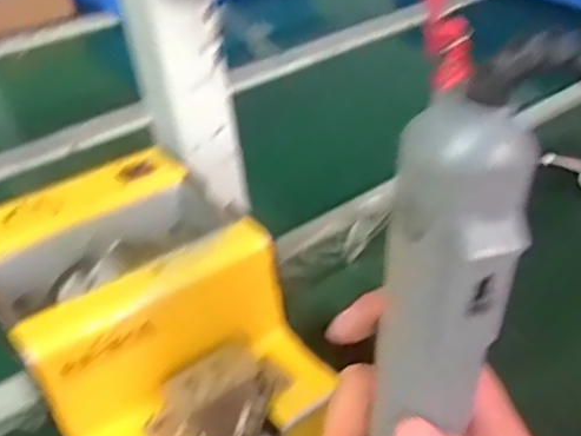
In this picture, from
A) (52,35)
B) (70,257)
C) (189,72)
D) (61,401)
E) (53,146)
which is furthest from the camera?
(52,35)

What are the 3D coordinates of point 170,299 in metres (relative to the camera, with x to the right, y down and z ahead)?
(-0.057, 0.040, 0.344)

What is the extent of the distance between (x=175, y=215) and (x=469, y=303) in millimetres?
253

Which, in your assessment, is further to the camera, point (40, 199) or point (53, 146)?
point (53, 146)

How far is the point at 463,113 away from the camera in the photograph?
0.17 meters

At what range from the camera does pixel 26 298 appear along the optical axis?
386mm

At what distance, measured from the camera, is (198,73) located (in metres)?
0.45

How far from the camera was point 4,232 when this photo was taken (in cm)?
38.1

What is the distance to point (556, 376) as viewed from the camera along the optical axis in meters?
0.59

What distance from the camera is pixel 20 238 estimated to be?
0.38 m

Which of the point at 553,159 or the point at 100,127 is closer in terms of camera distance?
the point at 553,159

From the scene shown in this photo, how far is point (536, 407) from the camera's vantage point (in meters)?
0.59

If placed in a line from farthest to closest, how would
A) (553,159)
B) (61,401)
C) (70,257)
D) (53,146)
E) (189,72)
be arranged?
(53,146)
(553,159)
(189,72)
(70,257)
(61,401)

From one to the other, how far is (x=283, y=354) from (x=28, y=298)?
0.14 metres

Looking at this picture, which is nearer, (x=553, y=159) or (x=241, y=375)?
(x=241, y=375)

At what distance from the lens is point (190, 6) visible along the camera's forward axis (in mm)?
430

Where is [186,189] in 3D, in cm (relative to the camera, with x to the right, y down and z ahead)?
(-5.8, -1.6, 41.4)

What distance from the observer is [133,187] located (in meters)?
0.41

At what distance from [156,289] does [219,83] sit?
170mm

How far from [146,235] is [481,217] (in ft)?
0.86

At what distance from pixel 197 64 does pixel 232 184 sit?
0.09m

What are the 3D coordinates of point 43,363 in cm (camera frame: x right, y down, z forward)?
(-10.5, 6.3, 31.0)
